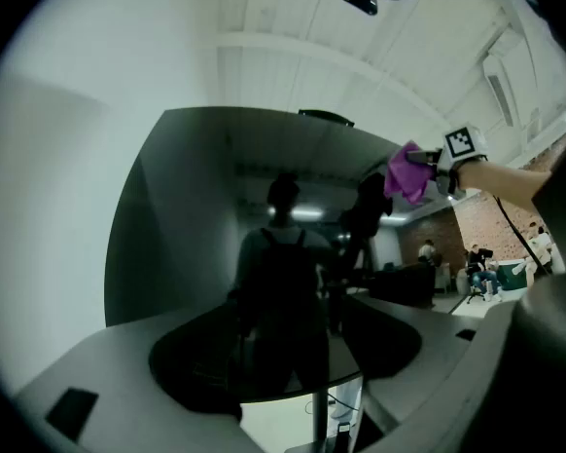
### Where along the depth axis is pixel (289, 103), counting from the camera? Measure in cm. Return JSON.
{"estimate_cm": 132.1}

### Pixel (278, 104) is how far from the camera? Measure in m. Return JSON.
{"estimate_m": 1.331}

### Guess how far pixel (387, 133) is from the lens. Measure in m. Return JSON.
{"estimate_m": 1.600}

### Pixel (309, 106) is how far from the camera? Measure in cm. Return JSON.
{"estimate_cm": 134.9}

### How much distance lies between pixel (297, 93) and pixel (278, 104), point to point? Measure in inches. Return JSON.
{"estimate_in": 9.3}

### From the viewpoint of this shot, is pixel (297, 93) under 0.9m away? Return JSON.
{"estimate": false}

